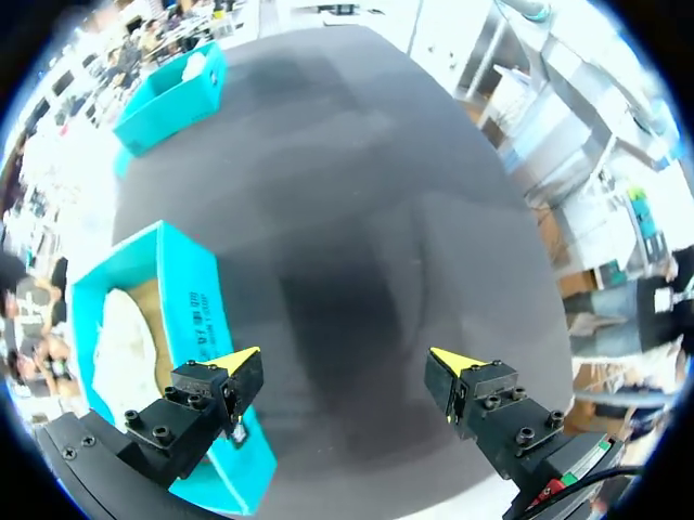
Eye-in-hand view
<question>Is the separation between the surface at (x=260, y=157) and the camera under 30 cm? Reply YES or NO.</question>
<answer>NO</answer>
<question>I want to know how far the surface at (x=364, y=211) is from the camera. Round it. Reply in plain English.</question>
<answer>Looks like 37 cm.</answer>
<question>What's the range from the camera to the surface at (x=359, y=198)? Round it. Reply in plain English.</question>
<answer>About 37 cm.</answer>
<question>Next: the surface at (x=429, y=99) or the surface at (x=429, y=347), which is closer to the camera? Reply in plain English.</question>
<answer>The surface at (x=429, y=347), I think.</answer>
